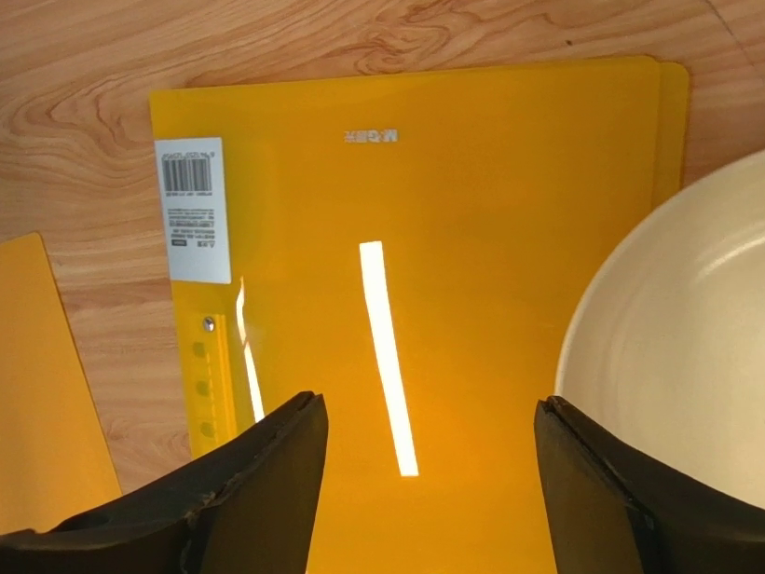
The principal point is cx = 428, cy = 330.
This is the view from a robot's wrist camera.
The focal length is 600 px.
Q1. Report the 3D vector pointing from the gripper's fingertips to the barcode label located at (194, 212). Axes: x right, y down, z forward. Units: metres.
A1. (-0.116, -0.076, 0.148)

